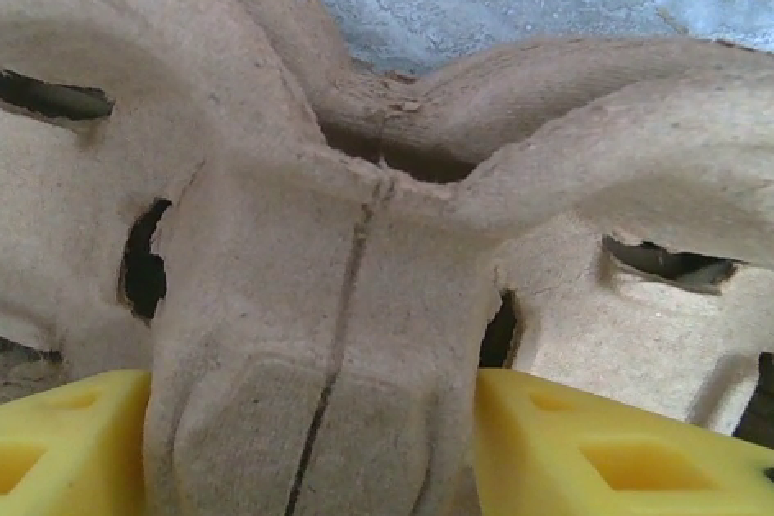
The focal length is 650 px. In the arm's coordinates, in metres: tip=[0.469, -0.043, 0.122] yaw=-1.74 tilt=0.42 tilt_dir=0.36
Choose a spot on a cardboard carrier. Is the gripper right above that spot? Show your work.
Cardboard carrier: pixel (18, 213)
Going straight down, the gripper lands at: (312, 405)
Offset right in the image ≈ -0.052 m
Offset up in the image ≈ 0.025 m
Image right, in the arm's axes = (cos(yaw), sin(yaw)) = (cos(-1.74), sin(-1.74)) = (-0.168, -0.986)
Image up, in the arm's axes = (-sin(yaw), cos(yaw)) = (0.986, -0.168)
Move = offset right · image right + offset up · image up = -0.052 · (-0.168, -0.986) + 0.025 · (0.986, -0.168) = (0.033, 0.047) m
Target = tip + move = (0.469, -0.043) + (0.033, 0.047) = (0.502, 0.004) m
Distance to move = √(0.033² + 0.047²) = 0.057 m
Lined up (within 0.02 m)? 0.057 ≥ 0.02, so no
